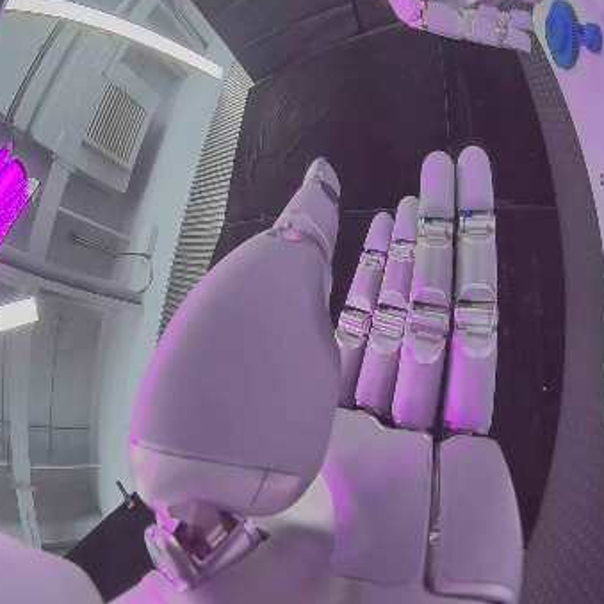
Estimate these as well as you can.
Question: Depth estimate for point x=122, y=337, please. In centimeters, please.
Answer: It's roughly 167.8 centimeters from the lens.

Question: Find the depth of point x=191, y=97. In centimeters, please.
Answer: It's about 168.9 centimeters away.

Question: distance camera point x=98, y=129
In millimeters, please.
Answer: Its depth is about 1326 millimeters.

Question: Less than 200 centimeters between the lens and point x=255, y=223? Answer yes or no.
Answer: yes

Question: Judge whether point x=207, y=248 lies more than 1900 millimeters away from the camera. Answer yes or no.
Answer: no

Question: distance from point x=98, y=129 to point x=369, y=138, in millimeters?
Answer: Estimated: 2066 millimeters.

